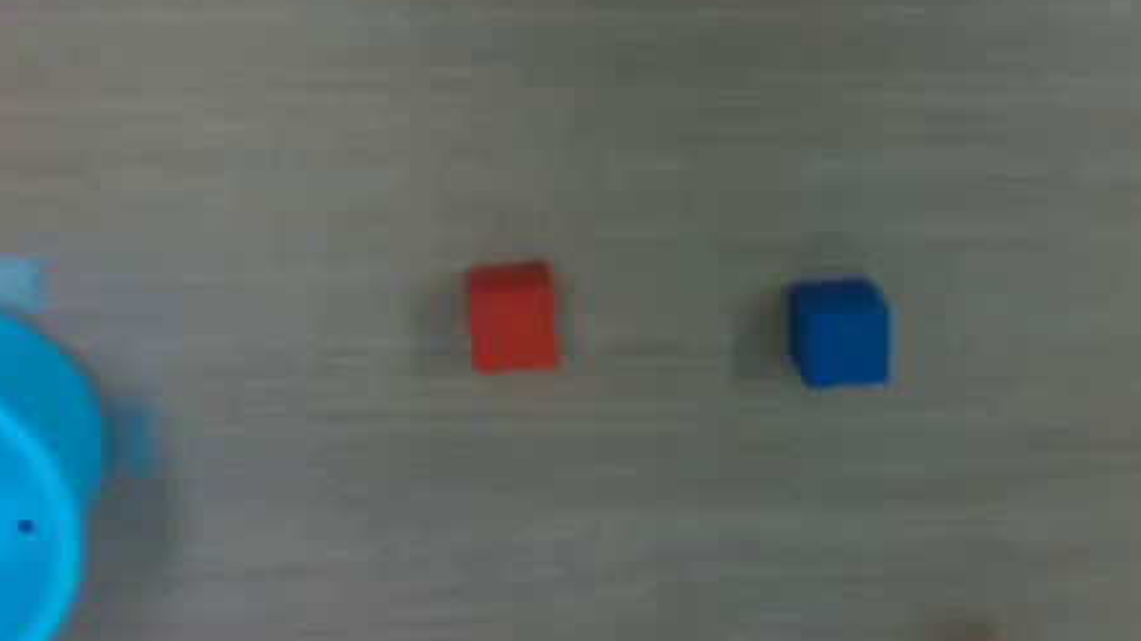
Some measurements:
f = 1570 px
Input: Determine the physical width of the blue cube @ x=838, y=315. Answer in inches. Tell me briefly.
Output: Edge to edge, the blue cube @ x=838, y=315 spans 1.1 in.
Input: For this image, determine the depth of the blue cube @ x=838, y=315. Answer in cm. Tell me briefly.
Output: Along the camera's viewing axis, the blue cube @ x=838, y=315 is 46.0 cm out.
